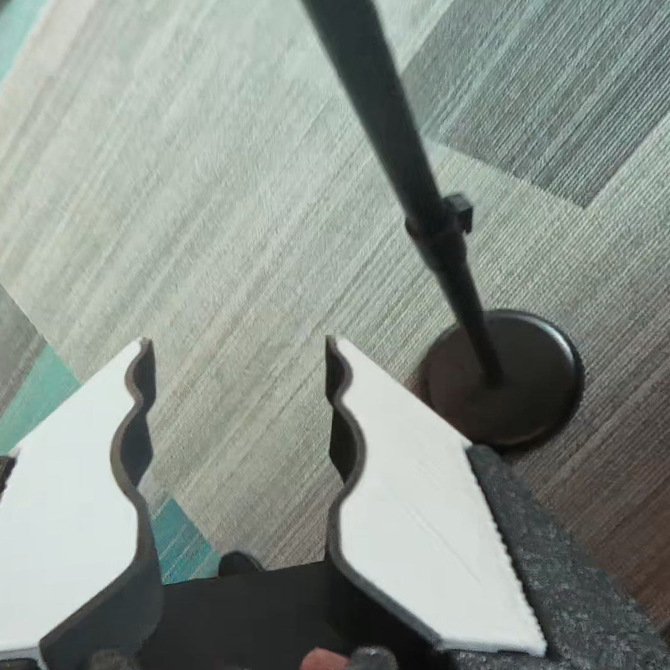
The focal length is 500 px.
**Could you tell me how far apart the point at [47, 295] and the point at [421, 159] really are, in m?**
about 1.402m

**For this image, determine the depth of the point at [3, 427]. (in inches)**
about 51.3in

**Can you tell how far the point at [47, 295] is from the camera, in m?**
about 1.368m

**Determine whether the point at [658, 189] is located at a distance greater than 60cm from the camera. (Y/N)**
Y

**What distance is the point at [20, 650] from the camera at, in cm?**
about 5.0cm

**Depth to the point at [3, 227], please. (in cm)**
about 151.4cm

